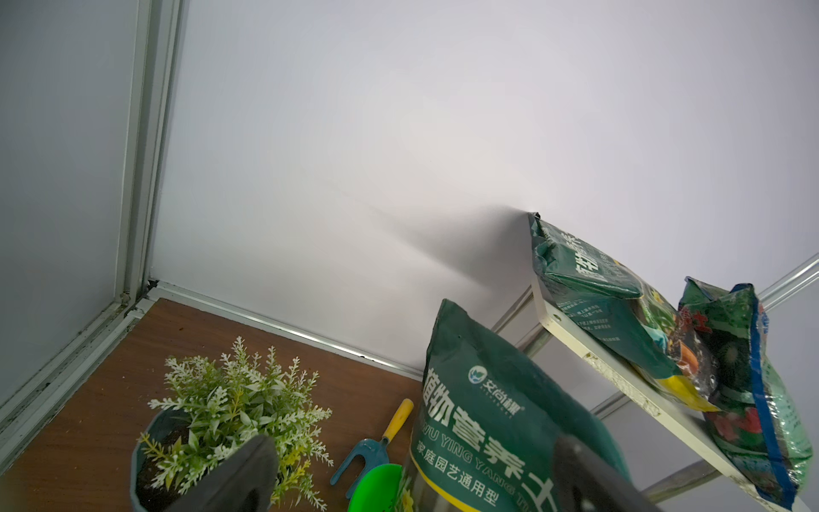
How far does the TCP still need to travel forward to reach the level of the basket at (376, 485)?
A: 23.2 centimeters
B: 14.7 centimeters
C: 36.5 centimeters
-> B
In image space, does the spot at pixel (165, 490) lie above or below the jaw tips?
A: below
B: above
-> A
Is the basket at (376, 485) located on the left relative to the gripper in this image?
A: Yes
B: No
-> A
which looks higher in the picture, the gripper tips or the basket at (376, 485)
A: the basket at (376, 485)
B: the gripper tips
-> B
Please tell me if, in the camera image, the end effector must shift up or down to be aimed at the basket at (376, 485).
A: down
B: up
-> A
